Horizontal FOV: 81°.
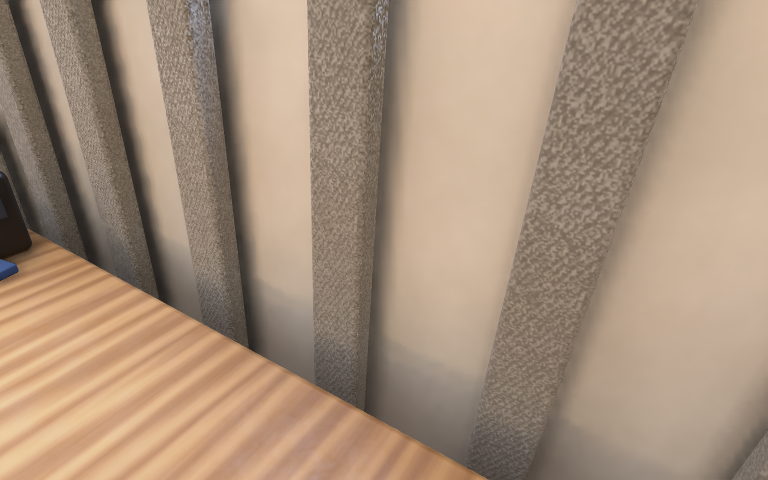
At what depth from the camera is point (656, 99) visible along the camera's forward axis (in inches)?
16.81

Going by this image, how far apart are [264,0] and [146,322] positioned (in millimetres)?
566

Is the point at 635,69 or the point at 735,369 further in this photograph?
the point at 735,369

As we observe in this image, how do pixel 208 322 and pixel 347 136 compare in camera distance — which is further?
pixel 208 322

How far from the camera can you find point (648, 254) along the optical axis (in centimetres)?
56.2

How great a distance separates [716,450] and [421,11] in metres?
0.712

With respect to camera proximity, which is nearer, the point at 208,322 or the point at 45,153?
the point at 208,322

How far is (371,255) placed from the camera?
741 mm

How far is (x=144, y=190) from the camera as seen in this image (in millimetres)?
1096

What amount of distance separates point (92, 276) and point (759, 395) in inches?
43.00

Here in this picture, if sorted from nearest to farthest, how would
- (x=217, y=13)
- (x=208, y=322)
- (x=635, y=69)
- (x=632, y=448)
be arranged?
(x=635, y=69) → (x=632, y=448) → (x=217, y=13) → (x=208, y=322)

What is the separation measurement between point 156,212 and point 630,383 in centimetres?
105.6

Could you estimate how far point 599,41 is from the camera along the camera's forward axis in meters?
0.431

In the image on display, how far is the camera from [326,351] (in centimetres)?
84.9

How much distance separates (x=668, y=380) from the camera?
0.614 meters

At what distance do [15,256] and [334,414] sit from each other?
0.772 m

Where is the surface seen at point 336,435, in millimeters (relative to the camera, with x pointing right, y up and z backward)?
(-64, -264, -612)

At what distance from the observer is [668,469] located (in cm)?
66.9

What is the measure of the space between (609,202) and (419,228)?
0.303m

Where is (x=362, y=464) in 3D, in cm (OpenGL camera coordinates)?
(-2.7, -28.7, -57.8)

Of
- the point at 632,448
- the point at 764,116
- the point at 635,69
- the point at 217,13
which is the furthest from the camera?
the point at 217,13

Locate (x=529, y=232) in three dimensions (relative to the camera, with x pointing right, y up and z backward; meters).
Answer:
(0.175, 0.009, -0.545)

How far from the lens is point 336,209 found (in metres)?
0.691
